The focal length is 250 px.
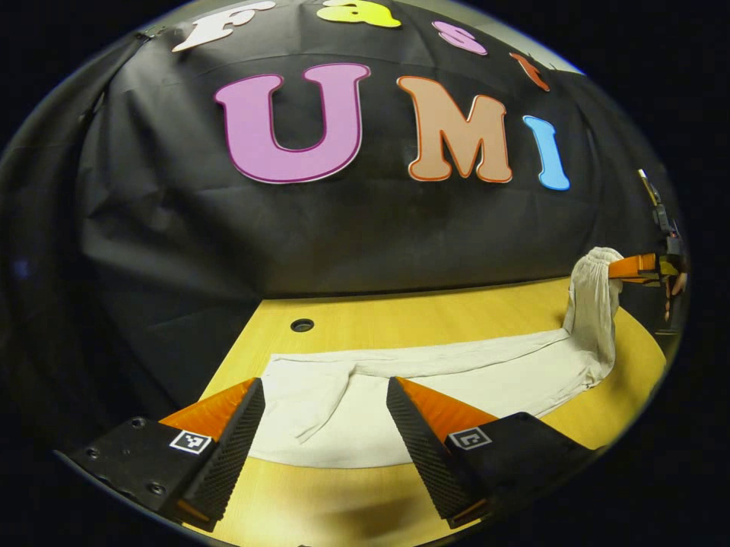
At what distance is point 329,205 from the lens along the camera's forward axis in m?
0.484

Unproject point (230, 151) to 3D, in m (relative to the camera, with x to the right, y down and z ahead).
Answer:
(-0.254, -0.281, 0.371)

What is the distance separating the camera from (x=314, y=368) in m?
0.383

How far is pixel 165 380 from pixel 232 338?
1.108 feet

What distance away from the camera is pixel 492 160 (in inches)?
18.26

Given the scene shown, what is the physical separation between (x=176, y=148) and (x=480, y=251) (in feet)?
2.487

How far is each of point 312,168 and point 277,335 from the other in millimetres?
403

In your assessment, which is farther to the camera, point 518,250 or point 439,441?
point 518,250

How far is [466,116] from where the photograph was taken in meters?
0.406

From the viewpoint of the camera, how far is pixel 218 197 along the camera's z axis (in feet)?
1.355

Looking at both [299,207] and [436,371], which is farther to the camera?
[299,207]

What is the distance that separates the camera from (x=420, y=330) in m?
0.497

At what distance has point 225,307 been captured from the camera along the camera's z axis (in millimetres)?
539

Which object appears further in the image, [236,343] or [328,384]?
[236,343]

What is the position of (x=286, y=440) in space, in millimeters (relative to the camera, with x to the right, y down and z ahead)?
(-89, 243, 230)

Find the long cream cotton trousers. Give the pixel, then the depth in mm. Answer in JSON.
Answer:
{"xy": [462, 372], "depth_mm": 359}

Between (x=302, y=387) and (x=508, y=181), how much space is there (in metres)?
0.673

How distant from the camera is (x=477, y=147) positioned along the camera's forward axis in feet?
1.460

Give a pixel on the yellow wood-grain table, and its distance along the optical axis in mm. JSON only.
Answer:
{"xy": [417, 319], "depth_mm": 537}
